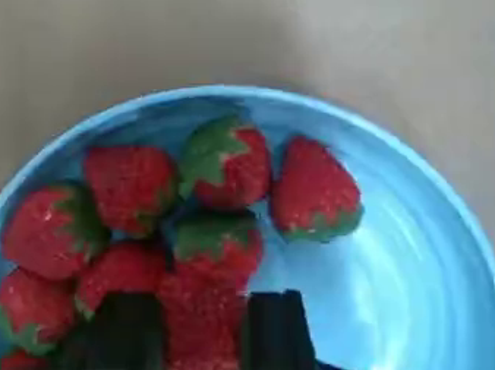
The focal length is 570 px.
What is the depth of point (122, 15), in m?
0.20
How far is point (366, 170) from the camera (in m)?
0.20
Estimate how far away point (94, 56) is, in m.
0.21
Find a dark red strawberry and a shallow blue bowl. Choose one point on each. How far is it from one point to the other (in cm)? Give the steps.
Dark red strawberry: pixel (315, 195), depth ≈ 18.1 cm
Shallow blue bowl: pixel (406, 297), depth ≈ 21.1 cm
Offset in the image plane ≈ 5.6 cm
Depth offset = 21.1 - 18.1 = 3.0 cm
Total distance = √(offset in the image plane² + depth offset²) = √(5.6² + 3.0²) = 6.4 cm
